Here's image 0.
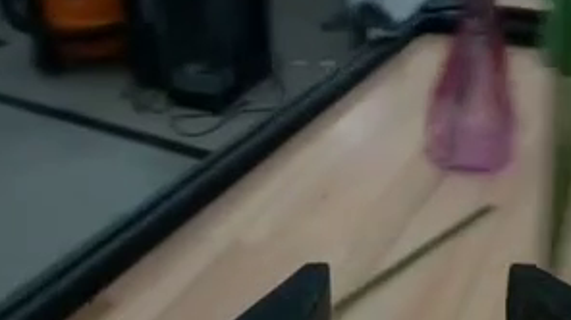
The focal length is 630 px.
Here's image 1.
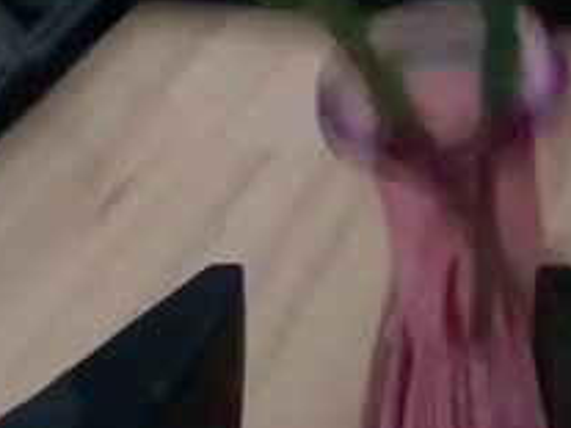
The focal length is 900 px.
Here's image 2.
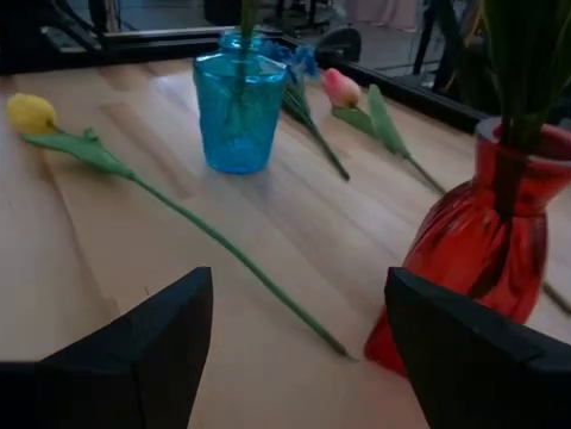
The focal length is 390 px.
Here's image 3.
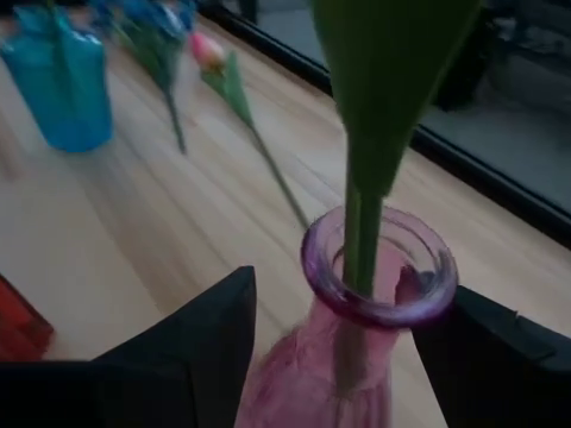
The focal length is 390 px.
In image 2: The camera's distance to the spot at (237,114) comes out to 11.0 inches.
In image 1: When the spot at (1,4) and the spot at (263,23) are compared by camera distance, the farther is the spot at (1,4).
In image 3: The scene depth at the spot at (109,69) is 16.9 inches.
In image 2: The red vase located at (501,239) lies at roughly 5.6 inches from the camera.
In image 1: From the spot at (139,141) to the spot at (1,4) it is 82.2 inches.
